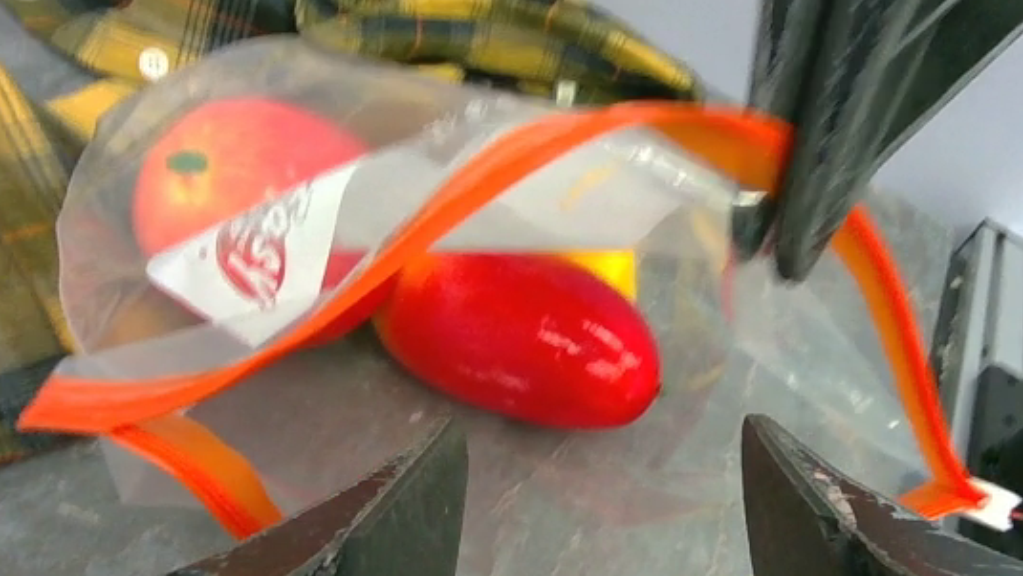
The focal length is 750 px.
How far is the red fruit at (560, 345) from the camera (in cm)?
27.4
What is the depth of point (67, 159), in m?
0.230
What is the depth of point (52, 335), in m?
0.240
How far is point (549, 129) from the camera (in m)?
0.099
